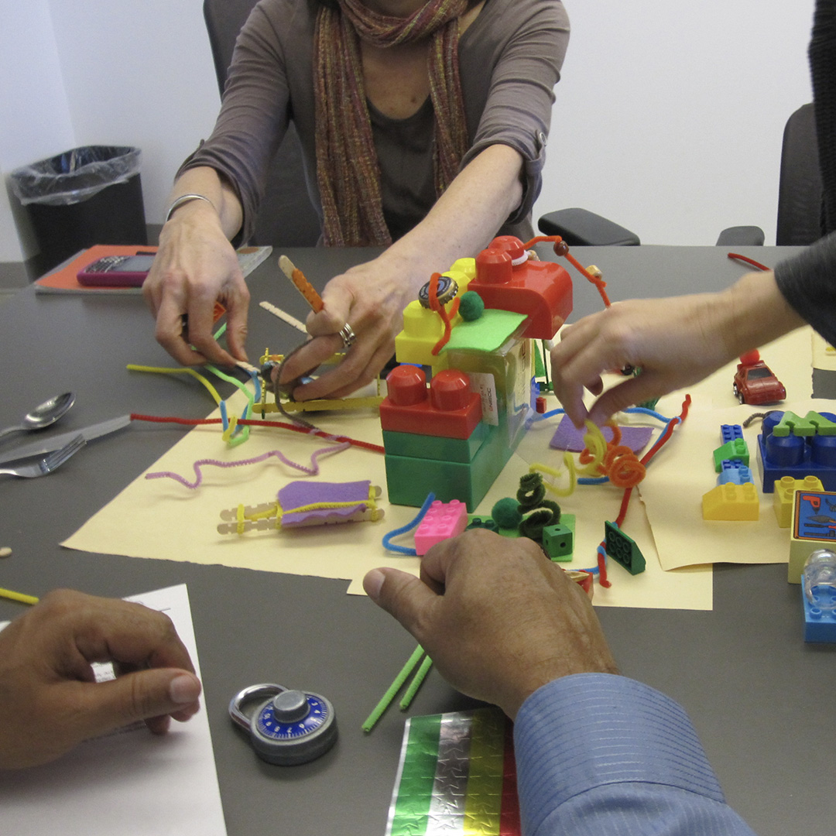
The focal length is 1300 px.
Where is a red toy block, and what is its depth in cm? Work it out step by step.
Location: (430, 404)
Endpoints: (385, 398), (481, 410)
Size in pixels = sqrt((481 - 385)**2 + (410 - 398)**2) = 97 px
Actual size ~ 6.6 cm
Distance = focal length * actual size / size in pixels = 1300 * 6.6 / 97 = 88.5 cm
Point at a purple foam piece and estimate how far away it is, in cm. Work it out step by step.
Location: (577, 436)
Endpoints: (552, 436), (649, 436)
Size in pixels = 649 - 552 = 97 px
Actual size ~ 7.3 cm
Distance = focal length * actual size / size in pixels = 1300 * 7.3 / 97 = 97.8 cm
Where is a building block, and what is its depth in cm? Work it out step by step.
Location: (447, 474)
Endpoints: (387, 490), (508, 460)
Size in pixels = sqrt((508 - 387)**2 + (490 - 460)**2) = 125 px
Actual size ~ 8.6 cm
Distance = focal length * actual size / size in pixels = 1300 * 8.6 / 125 = 89.4 cm
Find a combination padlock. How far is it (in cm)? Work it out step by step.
Location: (285, 723)
Endpoints: (229, 703), (335, 741)
Size in pixels = sqrt((335 - 229)**2 + (741 - 703)**2) = 113 px
Actual size ~ 6.3 cm
Distance = focal length * actual size / size in pixels = 1300 * 6.3 / 113 = 72.5 cm
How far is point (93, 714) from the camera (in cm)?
70.5
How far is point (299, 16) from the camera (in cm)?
137.0
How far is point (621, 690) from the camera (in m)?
0.693
